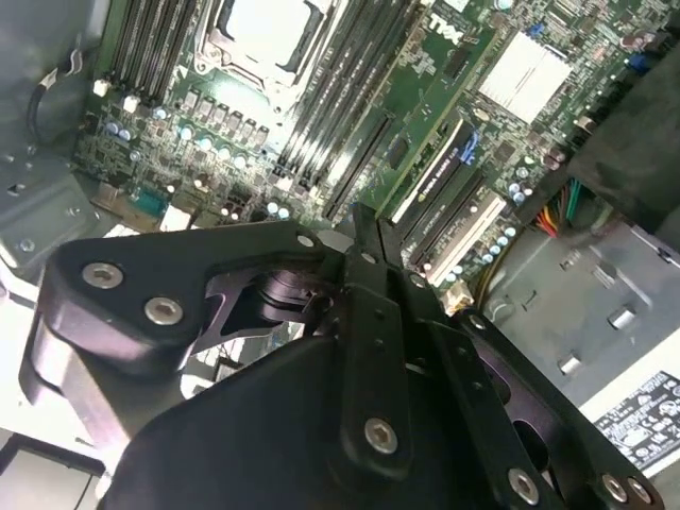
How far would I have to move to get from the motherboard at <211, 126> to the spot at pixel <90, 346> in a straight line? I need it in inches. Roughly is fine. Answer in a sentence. The estimated distance from the spot at pixel <90, 346> to the motherboard at <211, 126> is 10 inches.
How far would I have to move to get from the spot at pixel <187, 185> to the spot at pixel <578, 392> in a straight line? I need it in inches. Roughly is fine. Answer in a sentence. The estimated distance from the spot at pixel <578, 392> to the spot at pixel <187, 185> is 12 inches.
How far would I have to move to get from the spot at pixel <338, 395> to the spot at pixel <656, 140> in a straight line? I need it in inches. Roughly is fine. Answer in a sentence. The estimated distance from the spot at pixel <656, 140> to the spot at pixel <338, 395> is 10 inches.
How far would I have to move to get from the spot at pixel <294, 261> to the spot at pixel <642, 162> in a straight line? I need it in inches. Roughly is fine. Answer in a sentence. The estimated distance from the spot at pixel <642, 162> to the spot at pixel <294, 261> is 8 inches.
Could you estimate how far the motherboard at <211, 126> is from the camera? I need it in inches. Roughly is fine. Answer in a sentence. The z-distance from the camera to the motherboard at <211, 126> is 12 inches.
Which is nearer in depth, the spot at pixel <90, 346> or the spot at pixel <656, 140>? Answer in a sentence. Weighing the spot at pixel <90, 346> against the spot at pixel <656, 140> for camera distance, the nearer is the spot at pixel <90, 346>.
